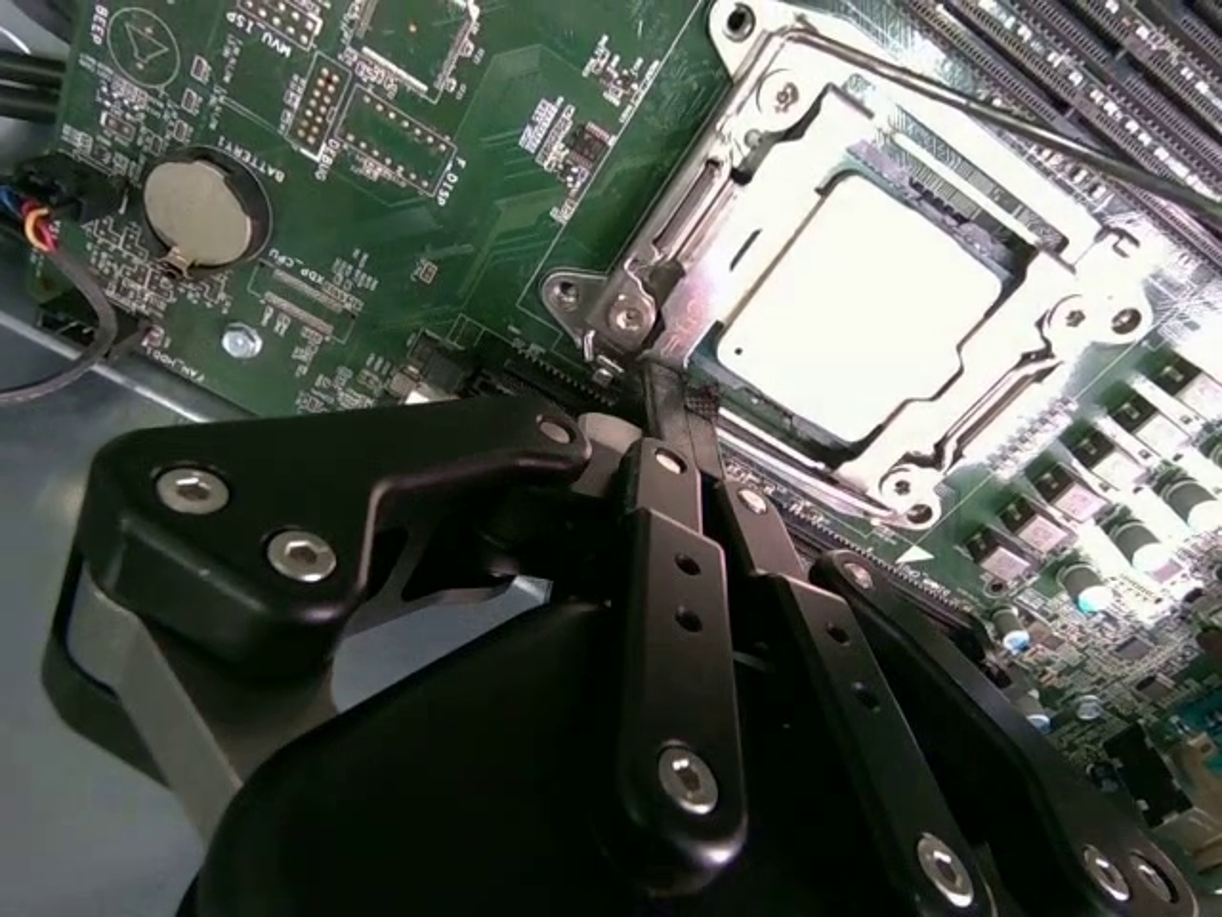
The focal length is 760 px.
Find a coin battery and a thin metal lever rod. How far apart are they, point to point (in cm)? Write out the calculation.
Coin battery: at (195, 211), depth ≈ 13.9 cm
Thin metal lever rod: at (1033, 138), depth ≈ 12.9 cm
Offset in the image plane ≈ 15.1 cm
Depth offset = 13.9 - 12.9 = 1.0 cm
Straight-line distance = sqrt(offset in the image plane^2 + depth offset^2) = sqrt(15.1^2 + 1.0^2) = 15.1 cm
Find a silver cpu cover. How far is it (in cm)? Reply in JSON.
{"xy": [1060, 258], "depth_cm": 13.6}
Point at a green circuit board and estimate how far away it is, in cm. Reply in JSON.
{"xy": [478, 153], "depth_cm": 13.7}
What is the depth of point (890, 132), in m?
0.13
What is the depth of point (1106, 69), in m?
0.12
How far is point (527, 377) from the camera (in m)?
0.15
